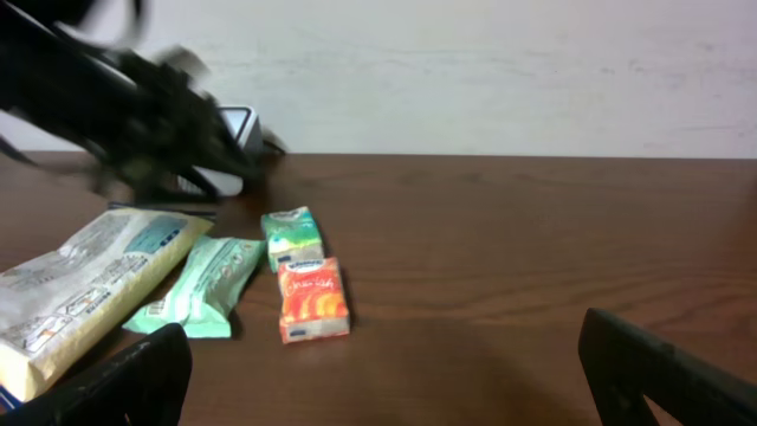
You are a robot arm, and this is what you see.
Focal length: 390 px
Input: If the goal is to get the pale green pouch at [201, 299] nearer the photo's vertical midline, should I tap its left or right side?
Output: left
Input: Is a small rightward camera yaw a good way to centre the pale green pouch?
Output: no
